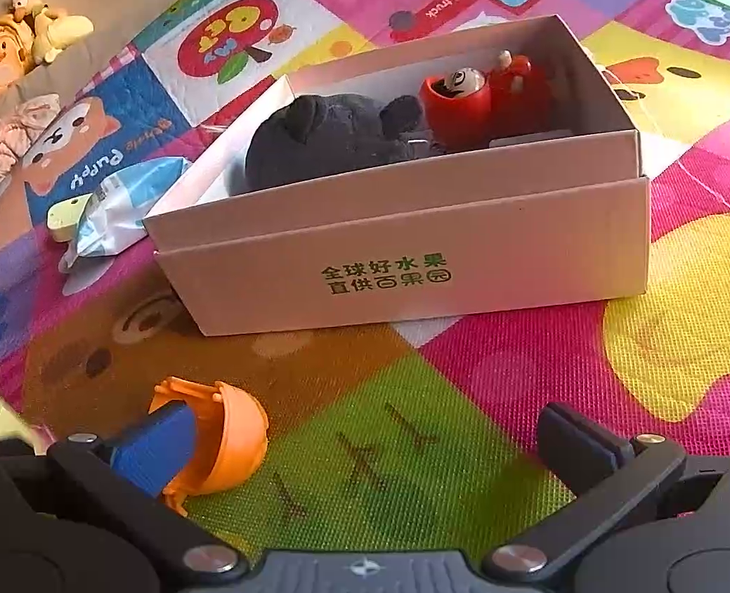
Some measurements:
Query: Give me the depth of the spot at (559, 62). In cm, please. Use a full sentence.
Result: The spot at (559, 62) is at a depth of 27.7 centimeters.
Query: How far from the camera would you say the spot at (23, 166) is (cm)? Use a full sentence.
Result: The spot at (23, 166) has a depth from the camera of 50.7 centimeters.
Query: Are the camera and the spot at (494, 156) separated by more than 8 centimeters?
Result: yep
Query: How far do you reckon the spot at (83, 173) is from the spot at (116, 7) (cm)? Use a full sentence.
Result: Taking depth into account, the spot at (83, 173) and the spot at (116, 7) are 118.1 centimeters apart.
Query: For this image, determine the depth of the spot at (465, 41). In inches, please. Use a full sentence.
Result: The spot at (465, 41) has a depth from the camera of 12.1 inches.
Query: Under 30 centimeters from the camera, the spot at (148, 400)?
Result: yep
